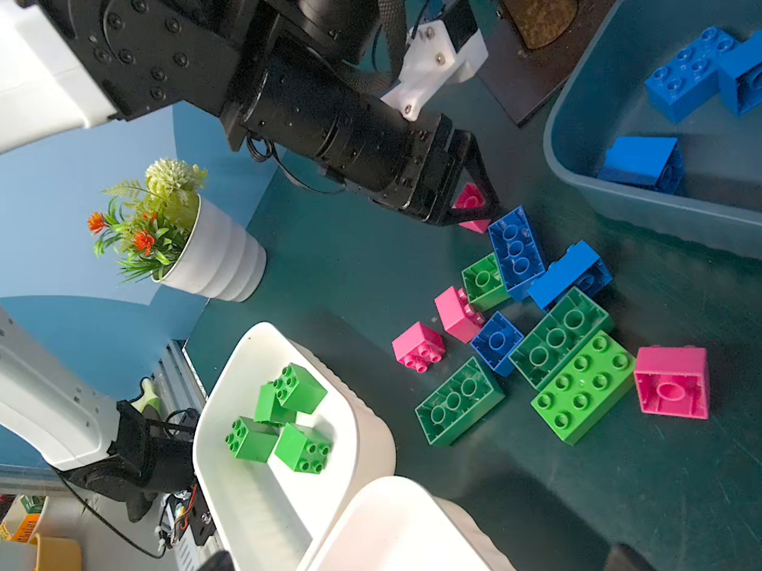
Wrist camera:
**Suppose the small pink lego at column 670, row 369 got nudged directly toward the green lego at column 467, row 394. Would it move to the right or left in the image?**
Left.

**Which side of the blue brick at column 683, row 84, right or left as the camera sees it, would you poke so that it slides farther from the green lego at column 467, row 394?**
Left.

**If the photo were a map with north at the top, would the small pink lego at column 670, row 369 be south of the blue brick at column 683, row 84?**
Yes.

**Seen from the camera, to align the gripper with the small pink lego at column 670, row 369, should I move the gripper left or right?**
Right.

